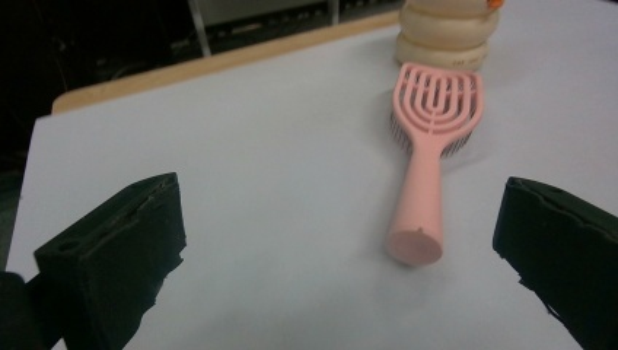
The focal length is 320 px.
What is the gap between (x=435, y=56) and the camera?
33.6cm

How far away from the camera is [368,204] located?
0.231 m

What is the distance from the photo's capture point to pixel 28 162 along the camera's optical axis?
282 millimetres

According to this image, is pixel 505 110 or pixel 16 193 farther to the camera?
pixel 16 193

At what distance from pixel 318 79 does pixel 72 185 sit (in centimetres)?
26.1

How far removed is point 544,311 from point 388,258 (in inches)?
3.40

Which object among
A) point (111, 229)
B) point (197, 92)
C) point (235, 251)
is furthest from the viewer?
point (197, 92)

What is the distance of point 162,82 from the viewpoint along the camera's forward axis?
41.9cm

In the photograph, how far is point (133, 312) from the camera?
67 millimetres

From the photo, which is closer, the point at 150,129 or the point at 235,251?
the point at 235,251

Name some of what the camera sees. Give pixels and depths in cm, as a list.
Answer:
- brush (432,139): 24.2 cm

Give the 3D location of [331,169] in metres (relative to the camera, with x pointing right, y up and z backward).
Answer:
(0.018, 0.005, -0.259)

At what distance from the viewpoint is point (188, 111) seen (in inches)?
12.99

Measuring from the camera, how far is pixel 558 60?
0.371 metres

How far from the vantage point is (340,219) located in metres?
0.223

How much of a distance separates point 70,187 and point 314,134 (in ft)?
0.684

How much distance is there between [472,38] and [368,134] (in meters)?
0.154

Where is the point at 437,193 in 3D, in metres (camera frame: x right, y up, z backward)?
(0.081, -0.011, -0.198)
